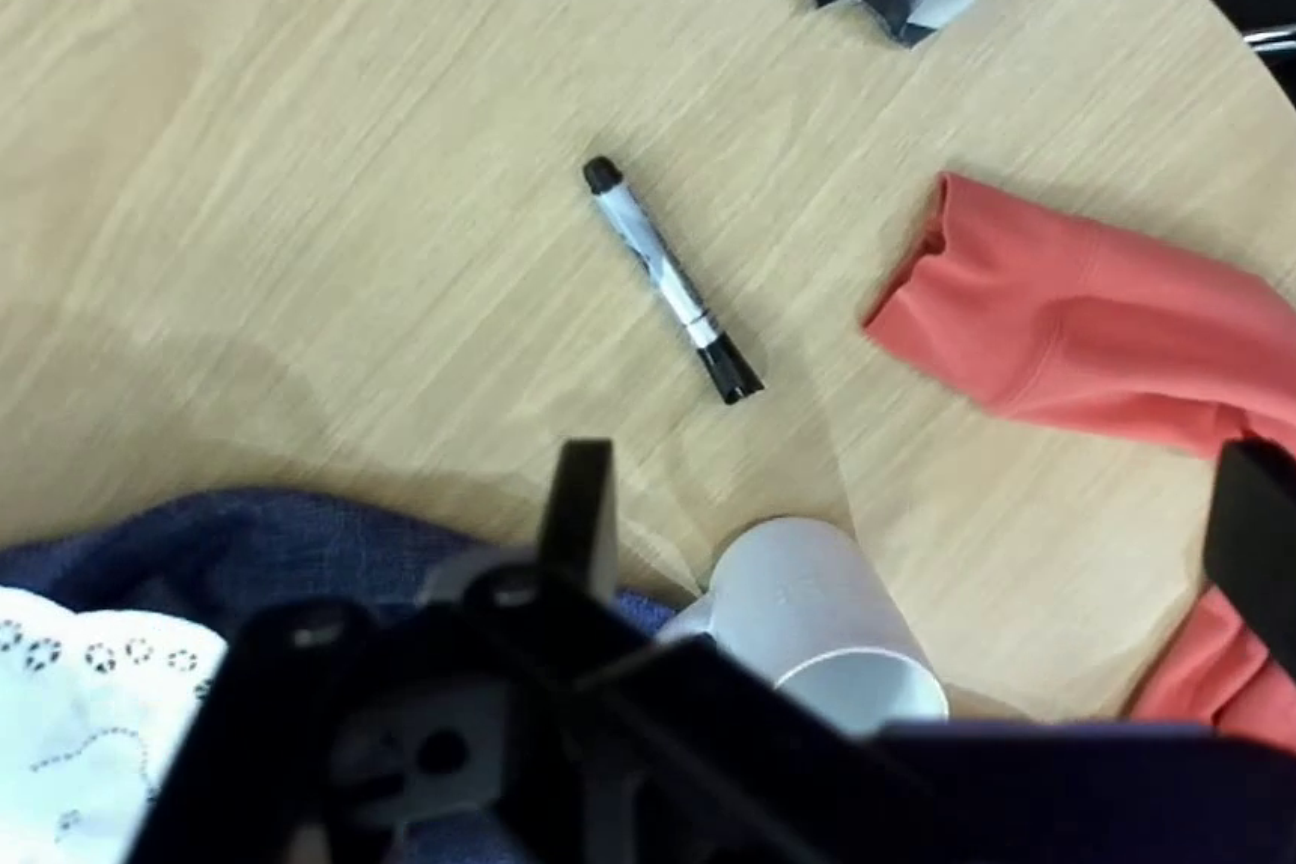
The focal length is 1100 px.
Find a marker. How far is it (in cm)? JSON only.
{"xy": [672, 280], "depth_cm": 49.8}
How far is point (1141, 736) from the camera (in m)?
0.097
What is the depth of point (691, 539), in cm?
56.0
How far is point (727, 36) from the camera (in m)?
0.478
